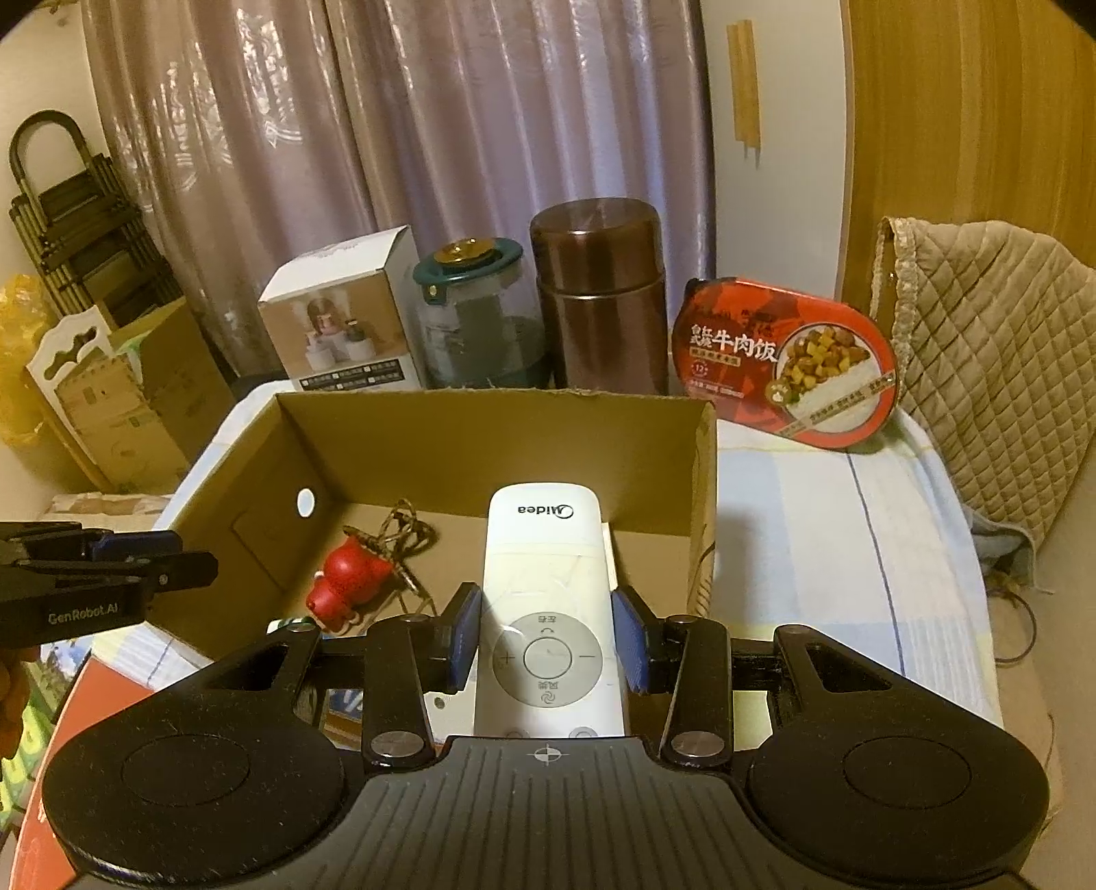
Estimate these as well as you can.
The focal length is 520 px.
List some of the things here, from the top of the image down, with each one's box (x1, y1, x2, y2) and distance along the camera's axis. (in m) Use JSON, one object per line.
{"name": "purple curtain", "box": [84, 0, 713, 372], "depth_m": 1.065}
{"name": "brown metal canister", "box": [530, 198, 668, 394], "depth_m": 0.374}
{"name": "white product box", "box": [259, 227, 425, 391], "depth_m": 0.419}
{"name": "clear jar with green lid", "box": [414, 238, 550, 388], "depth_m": 0.432}
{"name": "red food package", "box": [671, 279, 897, 449], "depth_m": 0.384}
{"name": "brown cardboard carton", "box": [58, 299, 234, 494], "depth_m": 0.880}
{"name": "brown cardboard carton", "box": [150, 390, 715, 657], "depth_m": 0.414}
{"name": "red gourd ornament", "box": [306, 535, 394, 632], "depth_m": 0.349}

